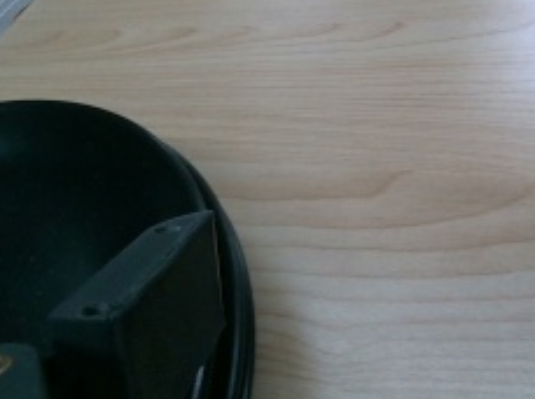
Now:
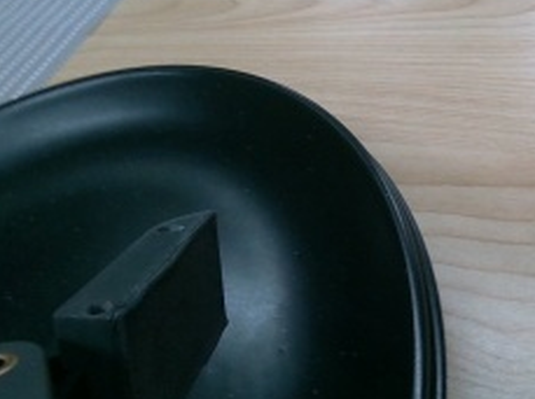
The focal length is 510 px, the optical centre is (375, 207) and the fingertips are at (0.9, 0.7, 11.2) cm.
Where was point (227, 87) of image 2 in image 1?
[76, 120]
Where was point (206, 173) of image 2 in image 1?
[58, 201]
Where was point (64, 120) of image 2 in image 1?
out of view
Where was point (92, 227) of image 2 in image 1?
out of view
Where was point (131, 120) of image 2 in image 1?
out of view
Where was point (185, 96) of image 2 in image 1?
[40, 130]
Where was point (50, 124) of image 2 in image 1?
out of view
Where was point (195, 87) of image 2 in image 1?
[48, 121]
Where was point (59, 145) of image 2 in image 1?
out of view
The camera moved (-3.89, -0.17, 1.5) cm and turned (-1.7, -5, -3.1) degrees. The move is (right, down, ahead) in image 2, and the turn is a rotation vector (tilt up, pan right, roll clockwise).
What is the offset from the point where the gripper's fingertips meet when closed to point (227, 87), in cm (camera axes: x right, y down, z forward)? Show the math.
Match in image 1: (76, 120)
Lens distortion: small
Corrected for the turn = (76, 120) rotated by (1.7, 5, 3.1) degrees = (137, 94)
Disparity in x = 137 - 227 = -90 px
Pixels from centre = 137 - 375 = -238 px
Depth = (focal length * move right - pixels from centre * move ahead) / disparity = (510 * (-3.89) - (-238) * 1.5) / (-90) = (-1983.9 - (-357)) / (-90) = -1626.9 / (-90) = 18.1 cm
Right of the camera = (x - centre x) * depth / focal length = (227 - 375) * 18.1 / 510 = -5.3 cm
Down from the camera = (y - centre y) * depth / focal length = (87 - 207) * 18.1 / 510 = -4.3 cm
Offset = (right, down, depth) - fingertips = (-5.3, -4.3, 18.1) - (0.9, 0.7, 11.2) = (-6.2, -5.0, 6.9) cm
Between the fingers? no
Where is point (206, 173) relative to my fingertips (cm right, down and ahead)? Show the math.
Match in image 1: (58, 201)
Lens distortion: small
Corrected for the turn = (58, 201) rotated by (1.7, 5, 3.1) degrees = (117, 171)
Disparity in x = 117 - 206 = -89 px
Pixels from centre = 117 - 375 = -258 px
Depth = (focal length * move right - pixels from centre * move ahead) / disparity = (510 * (-3.89) - (-258) * 1.5) / (-89) = (-1983.9 - (-387)) / (-89) = -1596.9 / (-89) = 17.9 cm
Right of the camera = (x - centre x) * depth / focal length = (206 - 375) * 17.9 / 510 = -5.9 cm
Down from the camera = (y - centre y) * depth / focal length = (173 - 207) * 17.9 / 510 = -1.2 cm
Offset = (right, down, depth) - fingertips = (-5.9, -1.2, 17.9) - (0.9, 0.7, 11.2) = (-6.8, -1.9, 6.7) cm
Between the fingers? no
